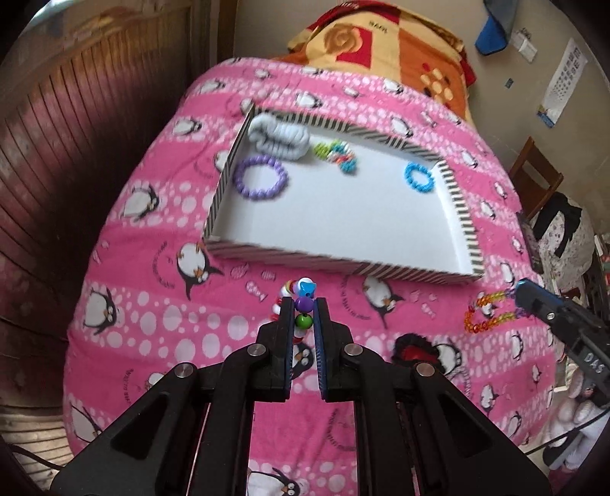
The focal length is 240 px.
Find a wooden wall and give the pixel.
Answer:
(76, 133)

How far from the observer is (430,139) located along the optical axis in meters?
0.410

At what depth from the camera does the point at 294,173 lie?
28.9 cm

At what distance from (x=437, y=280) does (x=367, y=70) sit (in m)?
0.504

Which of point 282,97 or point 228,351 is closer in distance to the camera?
point 228,351

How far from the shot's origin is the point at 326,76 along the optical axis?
0.420m

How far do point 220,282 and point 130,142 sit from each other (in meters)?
0.429

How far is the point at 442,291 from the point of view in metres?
0.256

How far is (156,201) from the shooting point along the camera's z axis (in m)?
0.230

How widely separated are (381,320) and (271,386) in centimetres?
18.5

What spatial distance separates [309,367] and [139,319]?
0.541 ft

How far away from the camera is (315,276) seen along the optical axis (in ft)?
0.768

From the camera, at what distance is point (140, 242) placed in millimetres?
209

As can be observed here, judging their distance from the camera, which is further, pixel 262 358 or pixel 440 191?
pixel 440 191

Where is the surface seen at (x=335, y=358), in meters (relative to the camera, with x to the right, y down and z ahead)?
(0.012, 0.038, 0.076)

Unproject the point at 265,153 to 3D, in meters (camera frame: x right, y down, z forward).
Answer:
(-0.048, -0.127, 0.290)

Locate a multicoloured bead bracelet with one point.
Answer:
(304, 304)

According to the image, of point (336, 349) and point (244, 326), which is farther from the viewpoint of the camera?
point (244, 326)

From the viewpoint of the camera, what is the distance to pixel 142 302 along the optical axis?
183 millimetres
